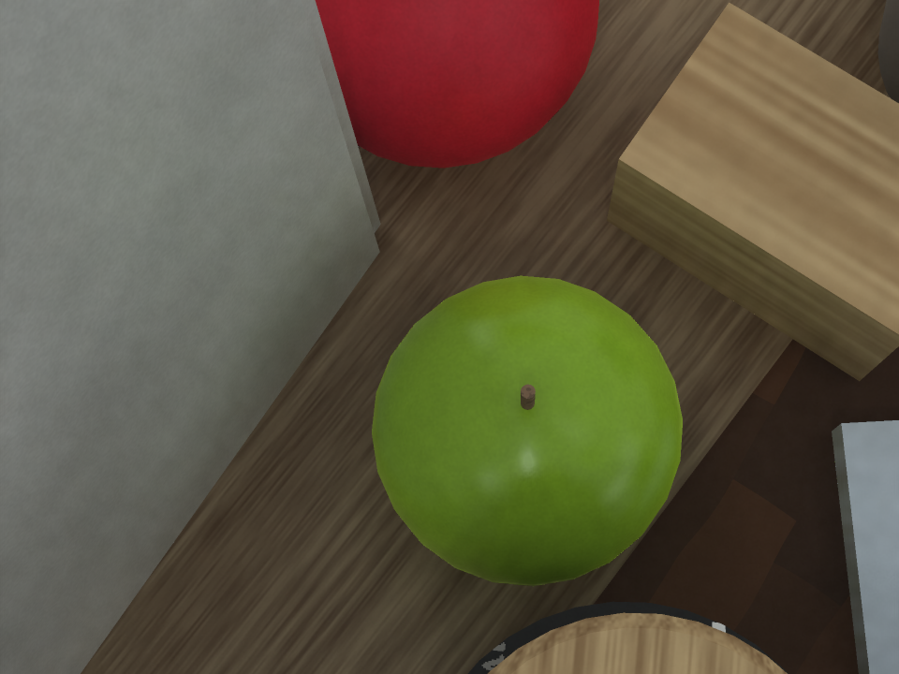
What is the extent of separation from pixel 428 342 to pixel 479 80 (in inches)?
1.99

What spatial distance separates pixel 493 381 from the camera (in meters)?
0.258

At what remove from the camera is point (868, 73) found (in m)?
0.327

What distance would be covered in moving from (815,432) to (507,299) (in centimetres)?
8.4

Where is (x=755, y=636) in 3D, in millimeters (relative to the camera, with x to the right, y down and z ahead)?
(63, 62, 301)

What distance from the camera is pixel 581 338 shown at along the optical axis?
262 mm

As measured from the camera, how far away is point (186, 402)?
26.2 centimetres

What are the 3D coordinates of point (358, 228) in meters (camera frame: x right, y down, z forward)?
(-0.019, -0.022, 0.296)

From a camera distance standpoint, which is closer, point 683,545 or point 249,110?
point 249,110

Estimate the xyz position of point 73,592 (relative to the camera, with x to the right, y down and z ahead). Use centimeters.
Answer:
(-6.9, 4.7, 26.8)

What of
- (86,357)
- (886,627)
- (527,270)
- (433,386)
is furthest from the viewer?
(527,270)

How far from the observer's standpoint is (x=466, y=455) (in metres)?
0.257

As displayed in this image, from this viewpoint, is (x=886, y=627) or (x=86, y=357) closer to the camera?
(x=86, y=357)

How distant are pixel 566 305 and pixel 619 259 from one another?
55 mm

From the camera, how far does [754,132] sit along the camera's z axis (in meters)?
0.284

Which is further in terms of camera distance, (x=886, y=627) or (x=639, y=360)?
(x=886, y=627)

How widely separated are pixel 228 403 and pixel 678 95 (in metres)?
0.108

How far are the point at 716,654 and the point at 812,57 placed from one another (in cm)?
14.3

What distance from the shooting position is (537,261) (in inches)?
12.60

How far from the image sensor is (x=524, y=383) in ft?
0.845

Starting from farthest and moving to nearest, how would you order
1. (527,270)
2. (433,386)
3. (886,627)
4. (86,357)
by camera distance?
(527,270), (886,627), (433,386), (86,357)

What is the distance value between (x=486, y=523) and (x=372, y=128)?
8.2 centimetres

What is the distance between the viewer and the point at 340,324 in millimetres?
319
